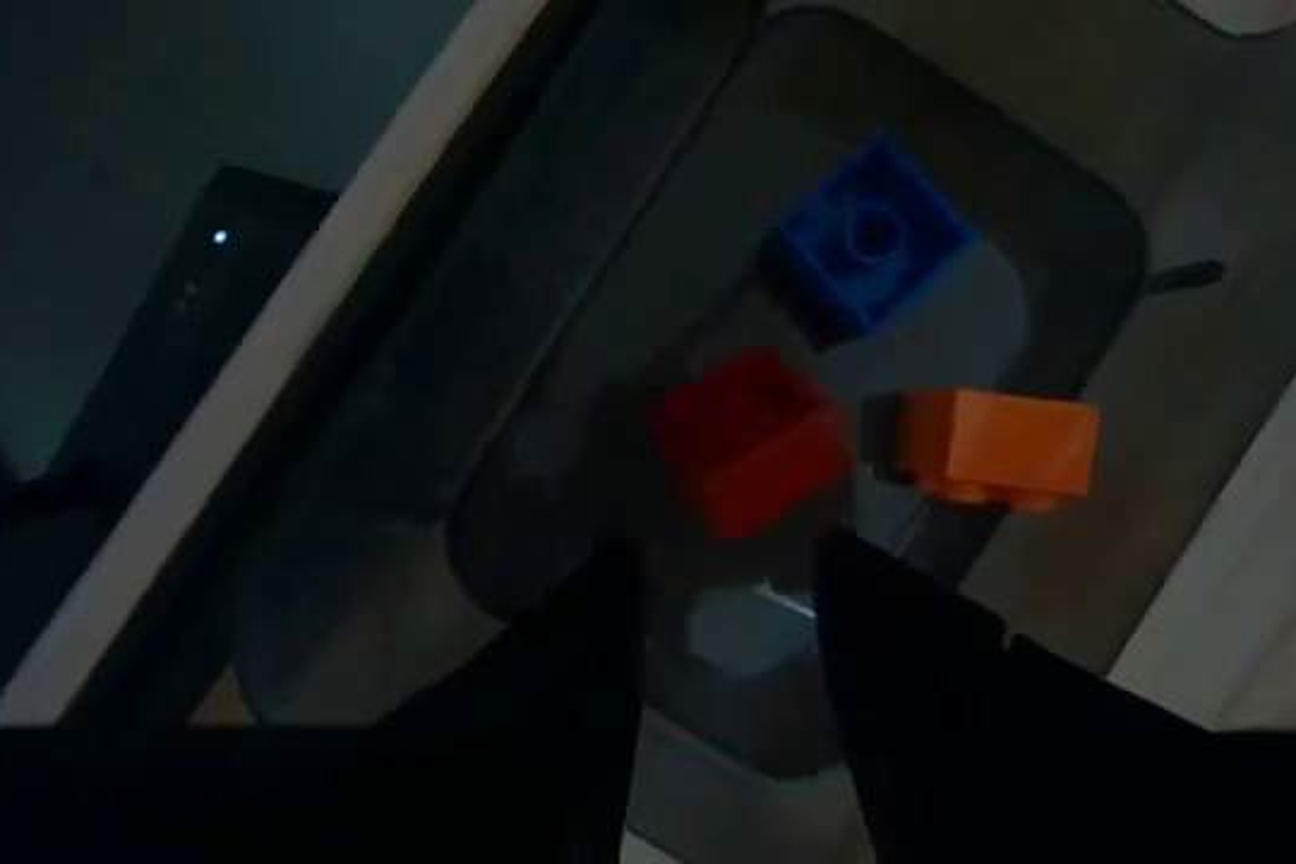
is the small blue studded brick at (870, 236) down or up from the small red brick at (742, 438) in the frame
up
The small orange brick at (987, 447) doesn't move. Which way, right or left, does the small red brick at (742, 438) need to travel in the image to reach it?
right
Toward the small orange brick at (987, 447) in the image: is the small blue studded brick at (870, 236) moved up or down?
down
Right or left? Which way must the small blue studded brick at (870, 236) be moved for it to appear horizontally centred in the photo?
left
